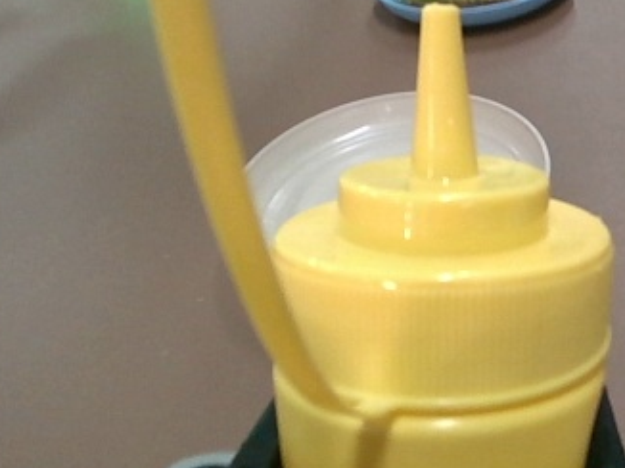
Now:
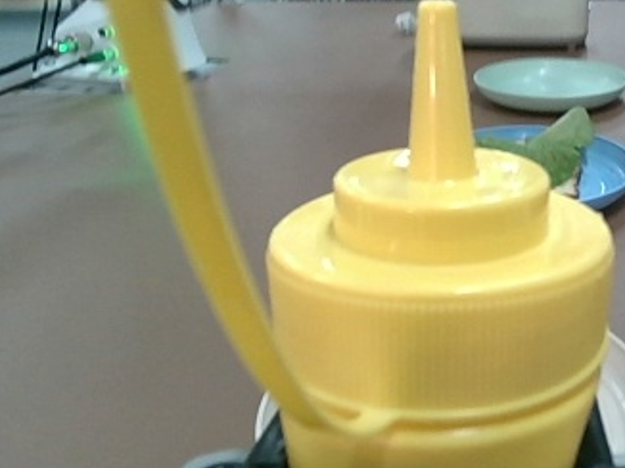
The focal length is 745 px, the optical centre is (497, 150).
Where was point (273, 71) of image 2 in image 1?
out of view
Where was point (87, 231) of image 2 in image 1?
[82, 74]
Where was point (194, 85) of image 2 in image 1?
out of view
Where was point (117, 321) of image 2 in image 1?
[116, 147]
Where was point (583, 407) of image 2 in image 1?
on the gripper
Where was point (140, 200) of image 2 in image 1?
[126, 42]
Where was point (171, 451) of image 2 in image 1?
[168, 240]
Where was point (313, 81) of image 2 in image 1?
out of view
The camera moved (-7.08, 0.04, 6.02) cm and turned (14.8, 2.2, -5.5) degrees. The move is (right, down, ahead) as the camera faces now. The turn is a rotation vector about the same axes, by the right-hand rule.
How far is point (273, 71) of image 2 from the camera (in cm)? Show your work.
In image 1: out of view, so can't triangulate
Estimated depth: about 108.6 cm
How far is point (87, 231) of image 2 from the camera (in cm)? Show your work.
In image 1: (82, 74)
Lens distortion: small
With the camera's turn undone = (82, 74) rotated by (-14.8, -2.2, 5.5) degrees = (44, 226)
Disparity in x = 44 - 87 = -43 px
Pixels from centre = 44 - 497 = -453 px
Depth = (focal length * move right - pixels from centre * move ahead) / disparity = (745 * (-7.08) - (-453) * 6.02) / (-43) = (-5274.6 - (-2727.06)) / (-43) = -2547.54 / (-43) = 59.2 cm
